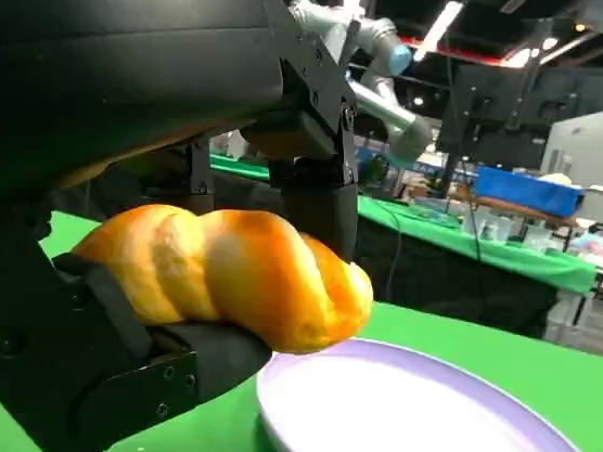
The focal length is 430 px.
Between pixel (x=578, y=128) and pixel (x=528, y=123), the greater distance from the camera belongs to pixel (x=528, y=123).
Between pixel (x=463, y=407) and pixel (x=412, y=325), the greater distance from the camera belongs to pixel (x=412, y=325).
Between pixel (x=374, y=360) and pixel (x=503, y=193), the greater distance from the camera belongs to pixel (x=503, y=193).
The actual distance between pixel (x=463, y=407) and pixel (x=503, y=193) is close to 87.3 centimeters.
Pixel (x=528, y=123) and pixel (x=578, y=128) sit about 81.3 centimeters from each other.
